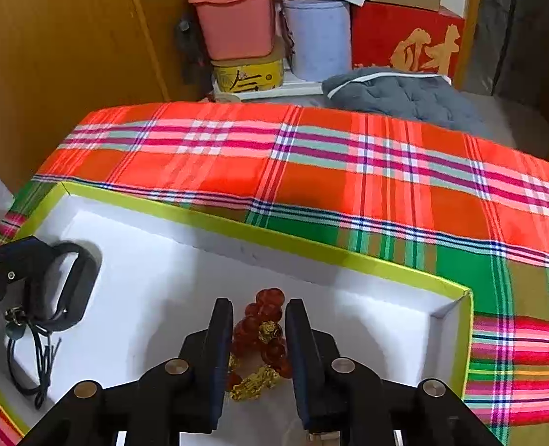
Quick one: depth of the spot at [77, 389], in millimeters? ~57 millimeters
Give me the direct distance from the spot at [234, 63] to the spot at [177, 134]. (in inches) ~24 inches
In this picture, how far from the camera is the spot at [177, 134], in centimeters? ~26 centimeters
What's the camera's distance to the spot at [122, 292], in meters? ~0.16 meters
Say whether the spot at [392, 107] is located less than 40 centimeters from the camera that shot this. no
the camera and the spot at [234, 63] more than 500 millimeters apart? yes
